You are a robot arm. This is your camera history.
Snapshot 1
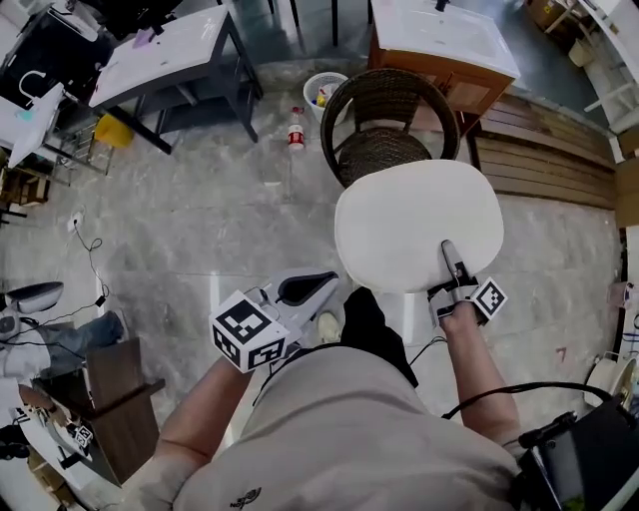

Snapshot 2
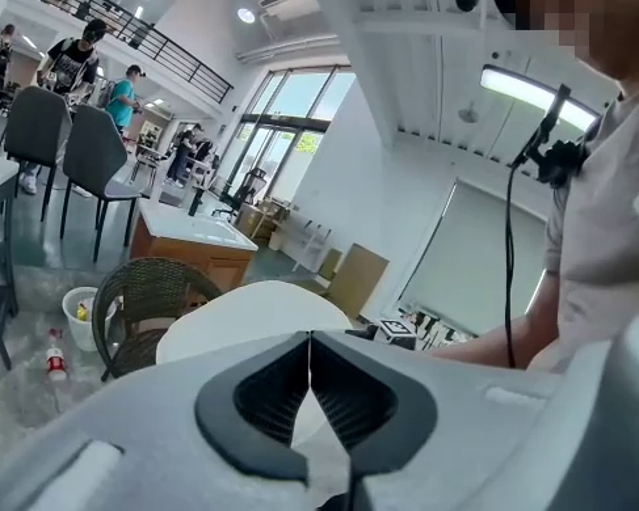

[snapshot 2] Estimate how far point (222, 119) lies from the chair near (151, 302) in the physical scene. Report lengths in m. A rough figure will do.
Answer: 7.2
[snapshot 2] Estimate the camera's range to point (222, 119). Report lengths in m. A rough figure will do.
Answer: 5.4
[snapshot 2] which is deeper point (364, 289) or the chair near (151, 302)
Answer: point (364, 289)
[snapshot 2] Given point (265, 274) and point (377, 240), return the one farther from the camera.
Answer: point (377, 240)
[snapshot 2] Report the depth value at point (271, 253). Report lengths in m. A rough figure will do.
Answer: 3.1
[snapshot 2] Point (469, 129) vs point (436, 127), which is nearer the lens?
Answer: point (469, 129)
